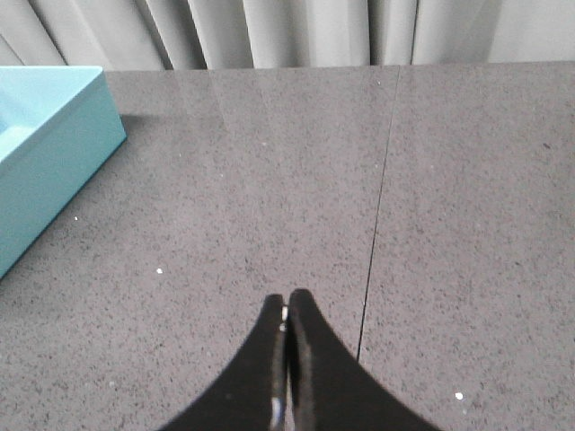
At what distance from the camera does the spot at 157,329 appear?
(1) 71.8 cm
(2) 38.7 cm
Answer: (2) 38.7 cm
How much is the distance from the spot at 157,329 to the spot at 31,147?
(1) 23.8 cm
(2) 11.1 cm
Answer: (1) 23.8 cm
So how far is the spot at 19,393 from the spot at 201,215?
(1) 22.5 cm
(2) 13.2 cm
Answer: (1) 22.5 cm
Please tell me the depth of the spot at 19,393 as seen from the camera.
(1) 36.3 cm
(2) 22.8 cm
(3) 57.8 cm
Answer: (1) 36.3 cm
